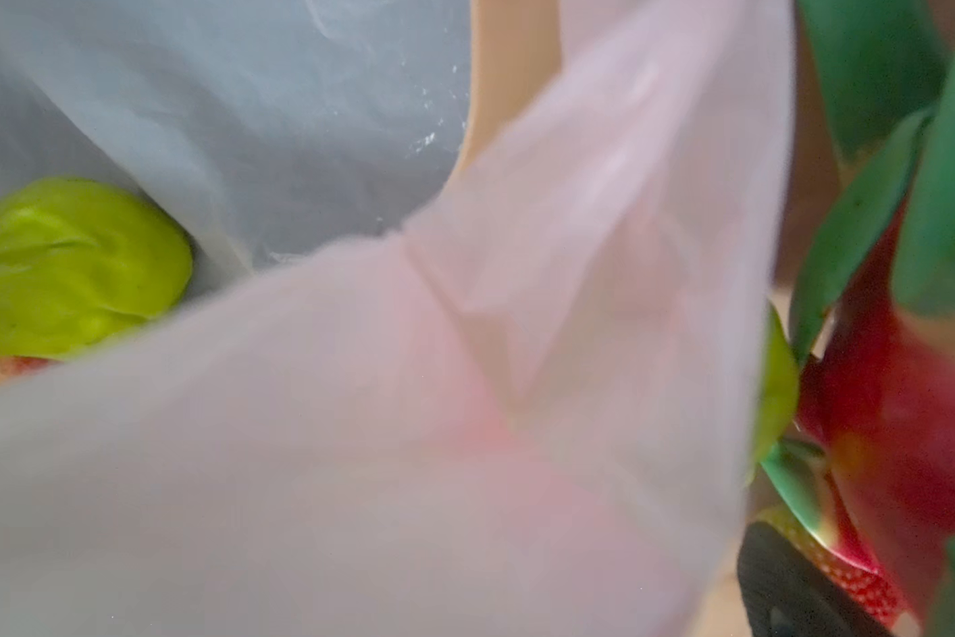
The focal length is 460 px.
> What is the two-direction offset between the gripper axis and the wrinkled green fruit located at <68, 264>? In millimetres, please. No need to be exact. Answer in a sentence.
The gripper should go 151 mm left and 26 mm up.
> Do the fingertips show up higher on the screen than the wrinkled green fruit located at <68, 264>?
No.
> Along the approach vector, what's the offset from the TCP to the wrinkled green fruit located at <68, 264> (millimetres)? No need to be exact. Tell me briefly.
82 mm ahead.
